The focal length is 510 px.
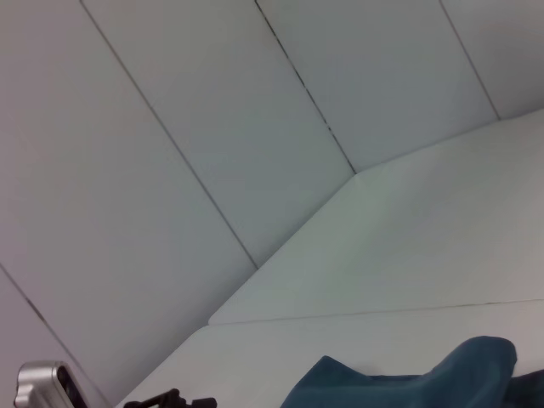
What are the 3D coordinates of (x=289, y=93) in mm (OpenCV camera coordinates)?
(30, -274, 1254)

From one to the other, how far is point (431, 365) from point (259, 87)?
857mm

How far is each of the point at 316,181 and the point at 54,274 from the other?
62.2 centimetres

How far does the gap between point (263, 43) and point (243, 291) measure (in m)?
0.60

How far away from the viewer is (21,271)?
2.945ft

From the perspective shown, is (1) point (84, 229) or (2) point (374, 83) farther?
(2) point (374, 83)

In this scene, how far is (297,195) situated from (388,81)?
1.077ft

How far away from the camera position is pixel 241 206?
1136 mm

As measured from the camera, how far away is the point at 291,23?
3.946 ft

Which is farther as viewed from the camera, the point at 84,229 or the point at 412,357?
the point at 84,229

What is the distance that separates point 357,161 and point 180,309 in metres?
0.58

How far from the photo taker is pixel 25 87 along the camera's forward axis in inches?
37.50

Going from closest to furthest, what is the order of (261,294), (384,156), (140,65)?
(261,294) → (140,65) → (384,156)

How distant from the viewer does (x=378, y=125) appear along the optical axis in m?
1.21

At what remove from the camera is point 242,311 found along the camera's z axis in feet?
3.01

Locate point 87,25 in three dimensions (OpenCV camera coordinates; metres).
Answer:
(-0.374, -0.358, 1.026)

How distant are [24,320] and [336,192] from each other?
738 millimetres

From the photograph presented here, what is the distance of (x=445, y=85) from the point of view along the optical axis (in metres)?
1.05

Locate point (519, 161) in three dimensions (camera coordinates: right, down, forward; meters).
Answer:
(0.373, -0.068, 0.798)

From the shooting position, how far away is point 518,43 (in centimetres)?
91.8

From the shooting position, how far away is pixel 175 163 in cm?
107.1

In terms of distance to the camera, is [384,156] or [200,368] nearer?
[200,368]

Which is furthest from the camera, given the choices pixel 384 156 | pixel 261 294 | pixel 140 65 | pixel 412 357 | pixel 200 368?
pixel 384 156
